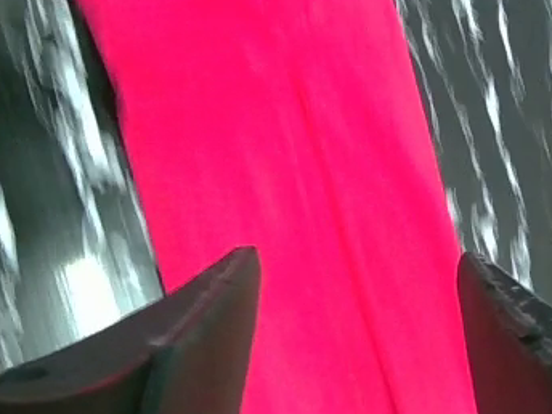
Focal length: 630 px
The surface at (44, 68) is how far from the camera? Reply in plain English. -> The distance from the camera to the surface at (44, 68) is 332 mm.
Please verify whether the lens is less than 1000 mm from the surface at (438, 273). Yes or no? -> Yes.
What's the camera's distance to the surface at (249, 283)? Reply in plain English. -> The distance between the lens and the surface at (249, 283) is 142 mm.
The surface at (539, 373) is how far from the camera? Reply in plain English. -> In this image, the depth of the surface at (539, 373) is roughly 81 mm.
